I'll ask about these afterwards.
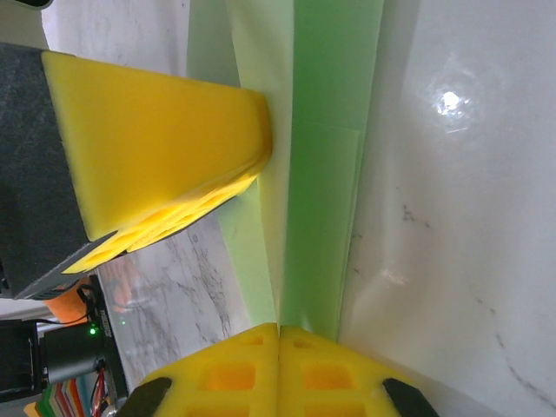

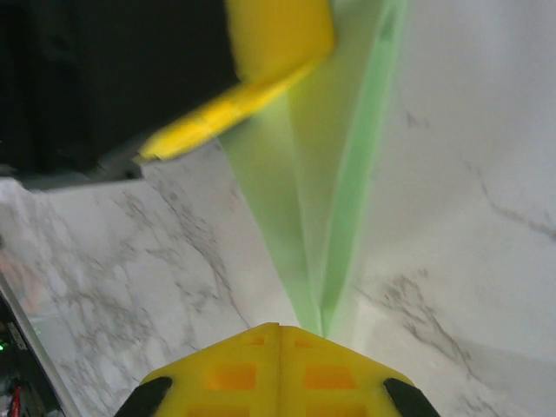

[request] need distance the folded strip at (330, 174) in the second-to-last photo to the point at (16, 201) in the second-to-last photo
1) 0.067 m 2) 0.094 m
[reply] 1)
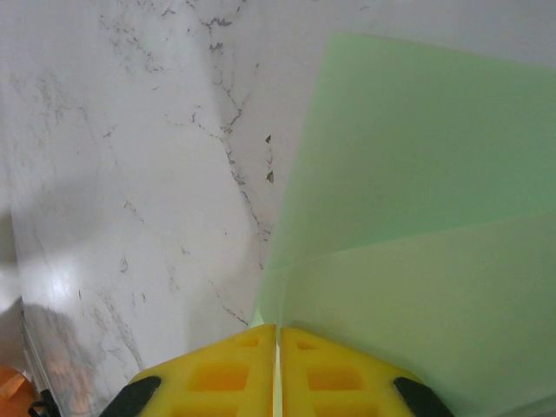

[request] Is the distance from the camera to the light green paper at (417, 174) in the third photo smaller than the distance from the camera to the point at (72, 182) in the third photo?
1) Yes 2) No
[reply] 1)
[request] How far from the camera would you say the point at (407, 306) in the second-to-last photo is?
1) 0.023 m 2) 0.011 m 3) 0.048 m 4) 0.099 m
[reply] 4)
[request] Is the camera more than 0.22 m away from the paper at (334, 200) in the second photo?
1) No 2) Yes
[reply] 1)
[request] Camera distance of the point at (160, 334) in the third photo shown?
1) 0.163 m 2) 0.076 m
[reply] 1)
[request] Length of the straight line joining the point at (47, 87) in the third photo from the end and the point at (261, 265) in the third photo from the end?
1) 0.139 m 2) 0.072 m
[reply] 2)
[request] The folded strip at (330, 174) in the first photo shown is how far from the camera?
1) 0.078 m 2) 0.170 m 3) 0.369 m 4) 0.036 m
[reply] 1)
